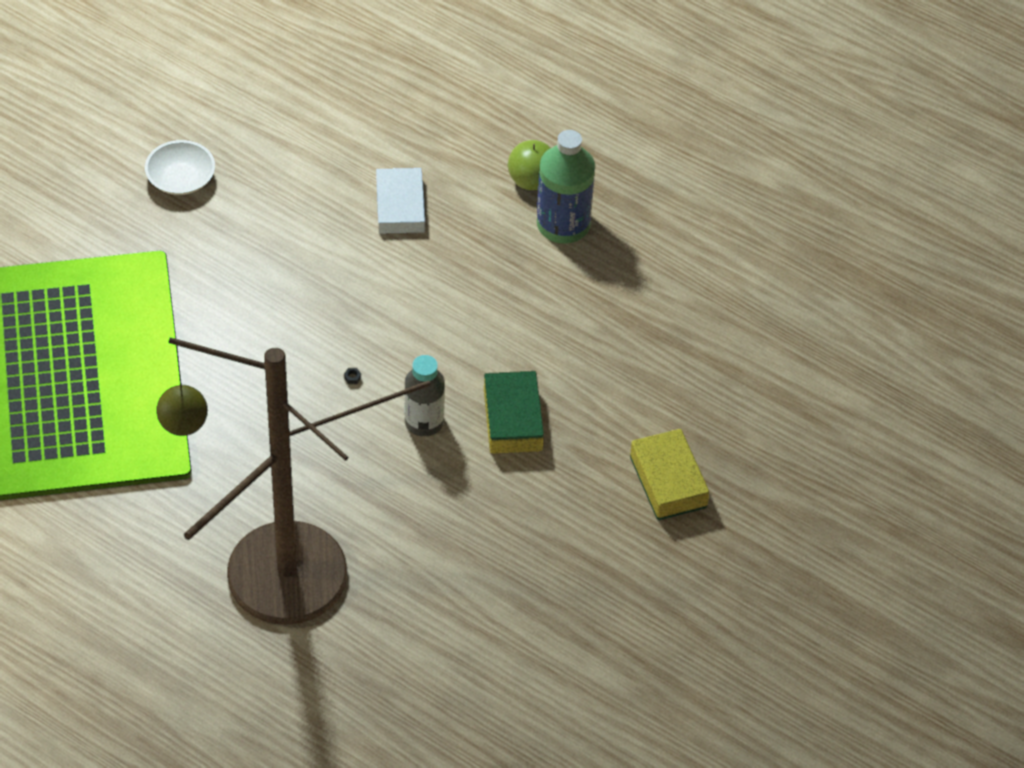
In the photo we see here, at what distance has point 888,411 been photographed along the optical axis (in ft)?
11.095

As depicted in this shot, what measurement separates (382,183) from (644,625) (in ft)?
2.388

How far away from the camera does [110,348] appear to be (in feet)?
11.103

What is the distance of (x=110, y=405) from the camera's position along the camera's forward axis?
3.332 metres

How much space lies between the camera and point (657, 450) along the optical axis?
329.2 cm

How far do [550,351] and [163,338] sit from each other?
482 mm

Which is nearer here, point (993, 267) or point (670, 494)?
point (670, 494)

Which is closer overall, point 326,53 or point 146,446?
point 146,446

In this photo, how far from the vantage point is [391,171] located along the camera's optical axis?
11.684ft

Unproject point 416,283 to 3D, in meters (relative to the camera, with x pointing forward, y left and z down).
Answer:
(3.478, 0.121, -0.128)

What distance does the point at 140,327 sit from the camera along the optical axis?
3.406m

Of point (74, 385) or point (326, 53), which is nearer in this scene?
point (74, 385)

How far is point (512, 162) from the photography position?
354.7 centimetres

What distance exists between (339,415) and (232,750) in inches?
15.79

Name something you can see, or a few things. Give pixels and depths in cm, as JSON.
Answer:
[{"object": "bowl", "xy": [180, 167], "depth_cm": 357.7}, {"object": "sponge", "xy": [513, 412], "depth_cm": 331.9}]

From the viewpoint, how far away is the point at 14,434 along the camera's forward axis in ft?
10.826

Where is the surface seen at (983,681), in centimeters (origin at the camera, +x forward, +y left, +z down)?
(315.3, -54.3, 34.3)

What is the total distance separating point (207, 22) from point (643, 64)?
1.964 feet
